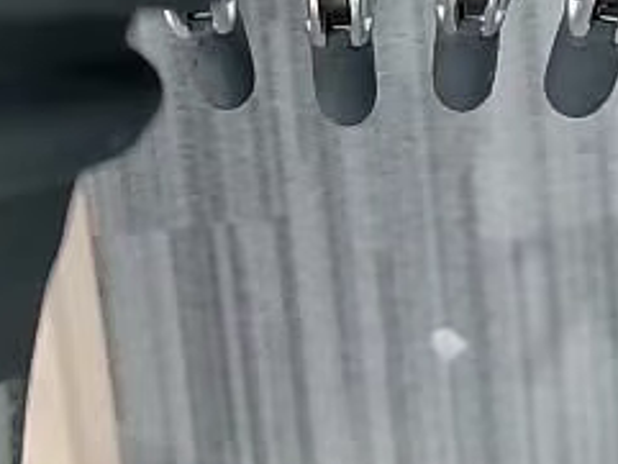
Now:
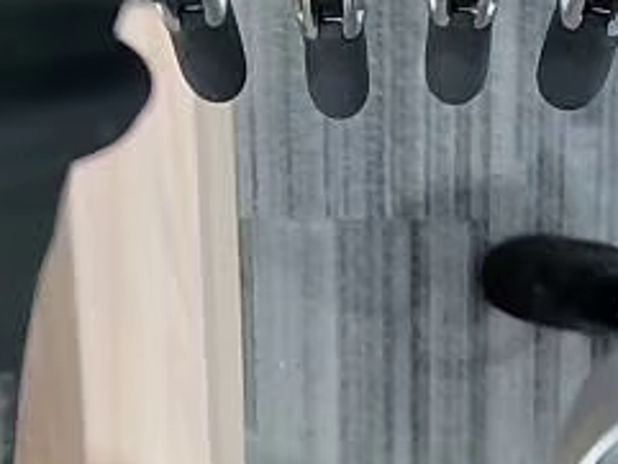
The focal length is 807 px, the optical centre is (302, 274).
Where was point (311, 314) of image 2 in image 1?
[159, 315]
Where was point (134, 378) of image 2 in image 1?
hidden
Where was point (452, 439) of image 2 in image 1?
[282, 415]
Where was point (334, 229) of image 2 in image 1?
[168, 240]
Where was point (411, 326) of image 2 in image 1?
[238, 318]
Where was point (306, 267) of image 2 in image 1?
[150, 275]
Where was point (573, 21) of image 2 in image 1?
on the gripper
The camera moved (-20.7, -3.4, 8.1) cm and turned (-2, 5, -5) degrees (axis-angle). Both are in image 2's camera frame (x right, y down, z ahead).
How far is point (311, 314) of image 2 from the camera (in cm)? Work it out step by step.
Same point in image 1: (159, 315)
Lens distortion: small
Corrected for the turn = (159, 315) rotated by (2, -5, 5) degrees = (83, 271)
Shift in x = 83 - 311 = -228 px
Pixels from centre = 83 - 302 = -219 px
Depth = (focal length × move right - pixels from centre × move ahead) / shift = (807 × (-20.7) - (-219) × 8.1) / (-228) = (-16704.9 - (-1773.9)) / (-228) = -14931 / (-228) = 65.5 cm
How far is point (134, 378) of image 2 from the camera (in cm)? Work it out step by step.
Same point in image 1: hidden, so can't triangulate
Depth by eye ≈ 63.7 cm
